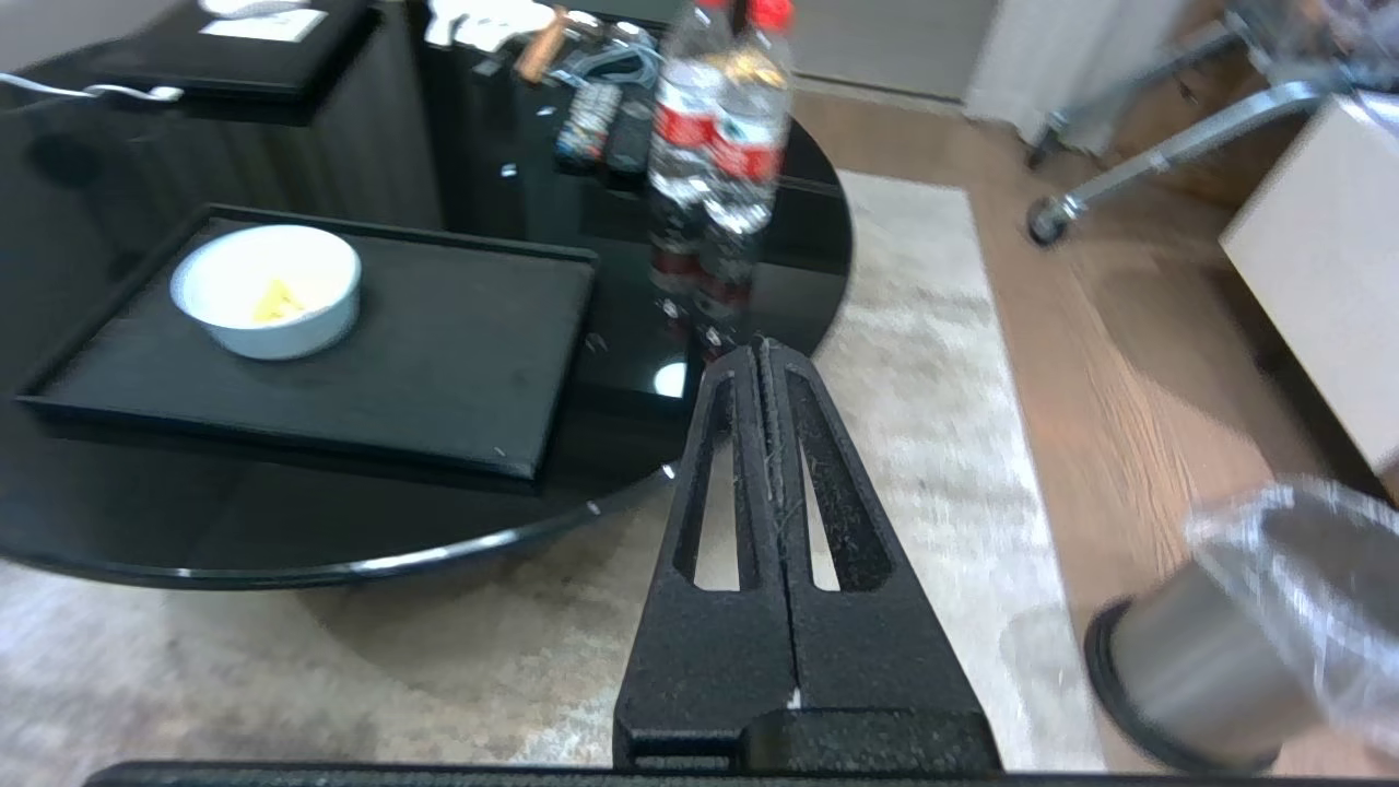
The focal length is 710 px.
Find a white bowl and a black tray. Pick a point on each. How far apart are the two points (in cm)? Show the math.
White bowl: at (225, 274), depth: about 54.1 cm
Black tray: at (430, 391), depth: about 51.7 cm
Difference across the image: about 19.2 cm
Depth difference = 54.1 - 51.7 = 2.4 cm
Straight-line distance = sqrt(difference across the image^2 + depth difference^2) = sqrt(19.2^2 + 2.4^2) = 19.3 cm
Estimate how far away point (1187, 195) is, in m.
1.85
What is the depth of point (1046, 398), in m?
1.26
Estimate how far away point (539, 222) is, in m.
0.69
